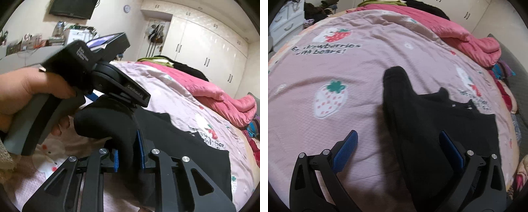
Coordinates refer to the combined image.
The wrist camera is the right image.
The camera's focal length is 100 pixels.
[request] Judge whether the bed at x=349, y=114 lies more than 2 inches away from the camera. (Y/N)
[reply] Y
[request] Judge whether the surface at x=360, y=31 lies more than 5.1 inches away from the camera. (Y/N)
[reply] Y
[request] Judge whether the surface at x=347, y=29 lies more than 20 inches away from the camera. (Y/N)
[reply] N
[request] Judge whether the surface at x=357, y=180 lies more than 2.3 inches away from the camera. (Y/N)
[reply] Y
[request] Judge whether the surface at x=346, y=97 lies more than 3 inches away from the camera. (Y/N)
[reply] Y
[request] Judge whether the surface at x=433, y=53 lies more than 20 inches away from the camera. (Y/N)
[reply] N
